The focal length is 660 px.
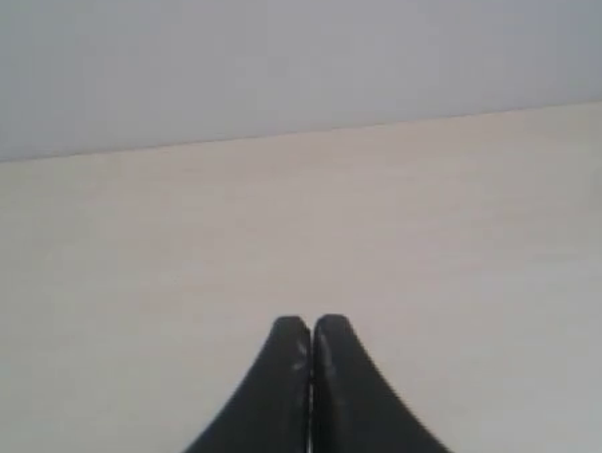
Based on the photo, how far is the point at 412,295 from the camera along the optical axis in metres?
0.428

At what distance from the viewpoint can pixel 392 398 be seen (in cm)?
9.0

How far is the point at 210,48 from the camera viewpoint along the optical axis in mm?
434

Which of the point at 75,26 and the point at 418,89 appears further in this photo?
the point at 418,89

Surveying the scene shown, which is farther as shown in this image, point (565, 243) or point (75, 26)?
point (565, 243)

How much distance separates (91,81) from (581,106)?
412 millimetres

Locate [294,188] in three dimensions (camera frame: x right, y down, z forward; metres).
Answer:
(-0.004, -0.028, 0.487)

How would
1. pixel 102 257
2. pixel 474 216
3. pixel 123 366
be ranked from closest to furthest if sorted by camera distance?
pixel 123 366 → pixel 102 257 → pixel 474 216

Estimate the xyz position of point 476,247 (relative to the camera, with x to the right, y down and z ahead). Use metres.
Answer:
(0.122, 0.014, 0.459)

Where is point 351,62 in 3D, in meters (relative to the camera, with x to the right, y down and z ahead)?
(0.036, -0.119, 0.470)

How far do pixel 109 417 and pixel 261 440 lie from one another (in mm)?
309

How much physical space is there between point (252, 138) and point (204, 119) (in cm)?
4.9

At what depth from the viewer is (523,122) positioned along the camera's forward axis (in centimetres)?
55.7

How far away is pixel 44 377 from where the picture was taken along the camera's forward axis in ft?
1.231

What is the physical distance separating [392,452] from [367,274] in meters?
0.362

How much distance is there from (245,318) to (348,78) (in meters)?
0.193

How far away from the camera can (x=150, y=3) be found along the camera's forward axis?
398 millimetres

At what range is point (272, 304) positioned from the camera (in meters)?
0.417

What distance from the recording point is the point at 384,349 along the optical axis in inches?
15.74

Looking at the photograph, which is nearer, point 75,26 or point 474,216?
point 75,26

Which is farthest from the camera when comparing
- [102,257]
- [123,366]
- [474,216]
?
[474,216]

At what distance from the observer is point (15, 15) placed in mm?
386

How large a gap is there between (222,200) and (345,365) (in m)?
0.384
